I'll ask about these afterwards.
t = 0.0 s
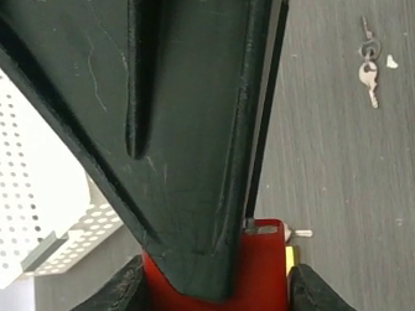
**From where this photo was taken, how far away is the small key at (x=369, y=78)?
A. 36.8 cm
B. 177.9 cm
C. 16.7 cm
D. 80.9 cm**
A. 36.8 cm

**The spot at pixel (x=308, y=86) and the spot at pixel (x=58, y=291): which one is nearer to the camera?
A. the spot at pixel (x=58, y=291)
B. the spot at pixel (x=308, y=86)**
B. the spot at pixel (x=308, y=86)

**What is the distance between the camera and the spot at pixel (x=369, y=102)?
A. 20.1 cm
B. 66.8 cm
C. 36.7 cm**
C. 36.7 cm

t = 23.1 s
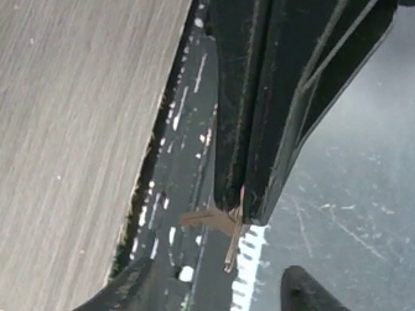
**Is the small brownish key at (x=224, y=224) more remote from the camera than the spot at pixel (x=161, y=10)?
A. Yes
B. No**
B. No

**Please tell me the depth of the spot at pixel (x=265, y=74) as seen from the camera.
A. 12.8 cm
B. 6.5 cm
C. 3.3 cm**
A. 12.8 cm

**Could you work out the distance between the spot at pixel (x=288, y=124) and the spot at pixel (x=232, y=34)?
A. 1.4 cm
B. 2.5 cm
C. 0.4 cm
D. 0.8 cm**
B. 2.5 cm

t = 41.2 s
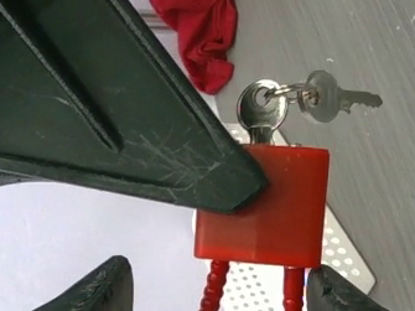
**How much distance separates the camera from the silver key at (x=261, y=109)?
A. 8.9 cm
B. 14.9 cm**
B. 14.9 cm

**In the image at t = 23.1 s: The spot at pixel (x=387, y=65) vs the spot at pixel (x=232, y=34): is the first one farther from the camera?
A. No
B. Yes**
B. Yes

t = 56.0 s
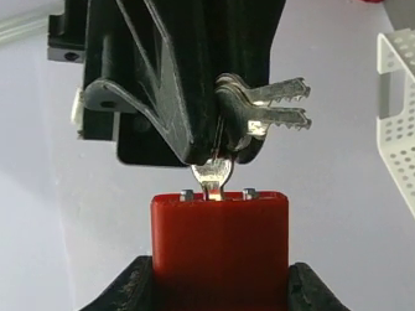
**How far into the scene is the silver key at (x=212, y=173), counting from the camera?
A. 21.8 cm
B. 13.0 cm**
B. 13.0 cm

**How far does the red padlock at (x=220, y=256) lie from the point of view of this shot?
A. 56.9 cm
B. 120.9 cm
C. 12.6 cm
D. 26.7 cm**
C. 12.6 cm

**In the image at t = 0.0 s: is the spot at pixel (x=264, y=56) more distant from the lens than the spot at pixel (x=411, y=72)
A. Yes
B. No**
B. No

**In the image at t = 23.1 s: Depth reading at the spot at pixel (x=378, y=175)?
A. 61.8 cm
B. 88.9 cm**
A. 61.8 cm

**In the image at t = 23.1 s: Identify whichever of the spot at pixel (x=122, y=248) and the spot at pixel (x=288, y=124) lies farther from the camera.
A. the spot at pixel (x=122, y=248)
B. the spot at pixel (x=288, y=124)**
A. the spot at pixel (x=122, y=248)

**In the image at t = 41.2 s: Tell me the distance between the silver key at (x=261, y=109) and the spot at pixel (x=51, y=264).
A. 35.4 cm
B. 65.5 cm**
B. 65.5 cm

